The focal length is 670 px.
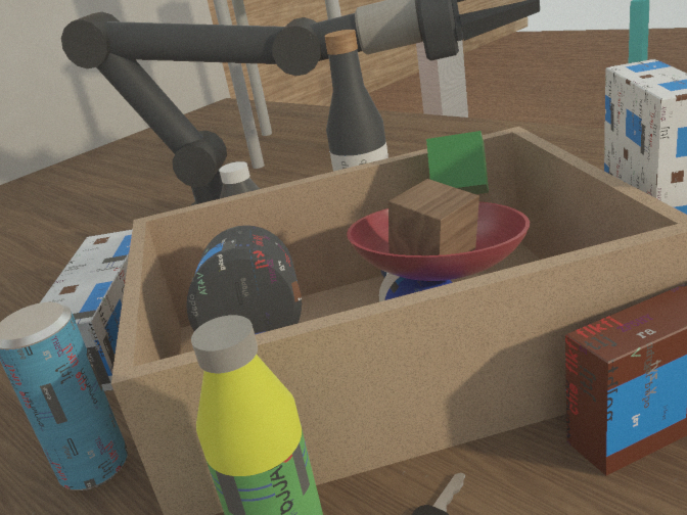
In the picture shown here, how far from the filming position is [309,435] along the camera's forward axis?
43.2cm

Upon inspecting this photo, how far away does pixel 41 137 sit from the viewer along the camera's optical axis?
1263 millimetres

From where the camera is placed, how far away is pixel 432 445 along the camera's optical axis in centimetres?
45.9

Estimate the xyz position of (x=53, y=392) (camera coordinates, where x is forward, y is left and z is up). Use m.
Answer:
(0.437, 0.192, -0.090)

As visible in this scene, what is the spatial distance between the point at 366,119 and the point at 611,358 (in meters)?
0.37

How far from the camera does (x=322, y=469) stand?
0.45 metres

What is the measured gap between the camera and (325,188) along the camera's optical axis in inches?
24.80

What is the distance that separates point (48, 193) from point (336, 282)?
0.69 meters

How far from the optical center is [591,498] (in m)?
0.41

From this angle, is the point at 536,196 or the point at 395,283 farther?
the point at 536,196

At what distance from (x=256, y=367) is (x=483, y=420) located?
201mm

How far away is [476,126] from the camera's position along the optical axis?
1062mm

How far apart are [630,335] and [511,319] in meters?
0.07

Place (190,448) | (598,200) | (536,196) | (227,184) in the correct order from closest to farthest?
1. (190,448)
2. (598,200)
3. (536,196)
4. (227,184)

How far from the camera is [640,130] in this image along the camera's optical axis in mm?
505

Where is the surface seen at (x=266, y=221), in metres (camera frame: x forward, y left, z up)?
(0.630, 0.073, 0.034)
